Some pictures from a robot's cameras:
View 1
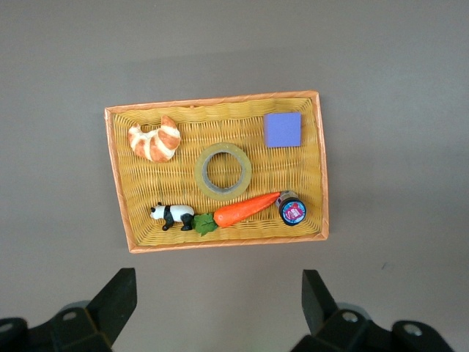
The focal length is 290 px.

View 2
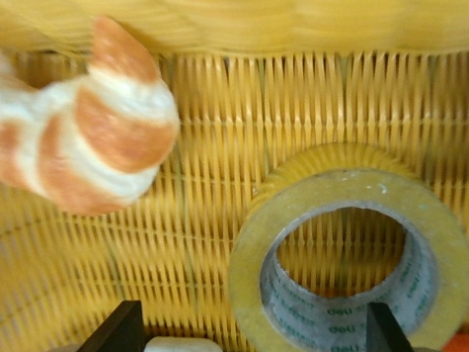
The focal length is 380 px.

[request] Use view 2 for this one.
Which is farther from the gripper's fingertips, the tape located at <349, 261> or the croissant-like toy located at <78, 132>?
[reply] croissant-like toy
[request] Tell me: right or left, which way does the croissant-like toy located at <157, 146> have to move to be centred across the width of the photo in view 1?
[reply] right
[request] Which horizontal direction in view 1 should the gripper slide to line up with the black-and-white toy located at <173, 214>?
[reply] left
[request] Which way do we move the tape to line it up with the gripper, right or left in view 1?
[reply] right
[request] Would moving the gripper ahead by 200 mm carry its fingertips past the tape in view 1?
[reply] no
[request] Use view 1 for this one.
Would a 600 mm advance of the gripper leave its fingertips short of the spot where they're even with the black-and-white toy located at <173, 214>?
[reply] no
